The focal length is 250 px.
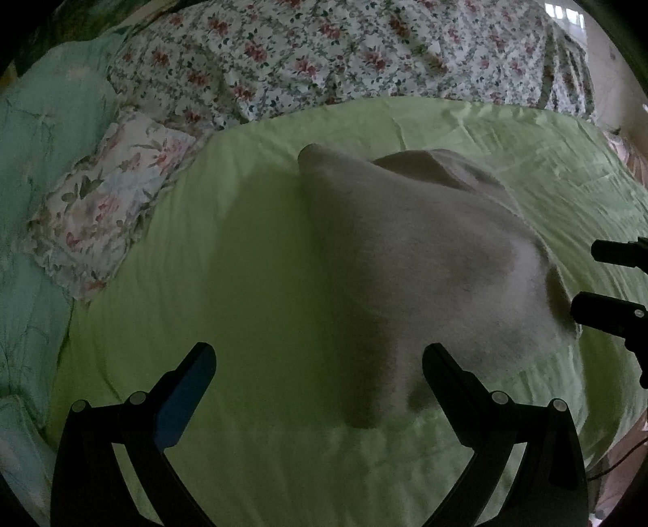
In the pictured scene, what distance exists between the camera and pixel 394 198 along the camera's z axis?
201 millimetres

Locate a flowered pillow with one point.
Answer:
(105, 203)

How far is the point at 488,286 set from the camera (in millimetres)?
161

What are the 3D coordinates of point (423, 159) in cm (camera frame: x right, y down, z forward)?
(12.5, -13.3, 25.8)

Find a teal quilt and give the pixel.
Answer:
(37, 162)

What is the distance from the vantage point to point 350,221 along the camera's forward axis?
0.194 m

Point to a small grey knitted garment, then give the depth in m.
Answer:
[413,264], 0.167 m

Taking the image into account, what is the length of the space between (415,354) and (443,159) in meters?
0.231

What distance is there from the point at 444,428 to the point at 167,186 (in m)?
0.549

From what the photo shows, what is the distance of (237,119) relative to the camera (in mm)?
465

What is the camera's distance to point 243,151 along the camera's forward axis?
401mm

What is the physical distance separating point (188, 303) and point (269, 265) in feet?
0.358

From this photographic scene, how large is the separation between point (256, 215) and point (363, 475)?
0.313 meters

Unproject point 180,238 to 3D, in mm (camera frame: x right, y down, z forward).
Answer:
(-206, -47, 327)

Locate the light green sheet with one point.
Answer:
[243, 260]

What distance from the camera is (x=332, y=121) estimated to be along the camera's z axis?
15.94 inches

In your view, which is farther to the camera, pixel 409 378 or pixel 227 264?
pixel 227 264

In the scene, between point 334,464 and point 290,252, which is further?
point 290,252

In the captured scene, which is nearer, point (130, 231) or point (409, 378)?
point (409, 378)

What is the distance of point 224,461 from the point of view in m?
0.158

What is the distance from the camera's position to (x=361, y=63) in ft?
1.220
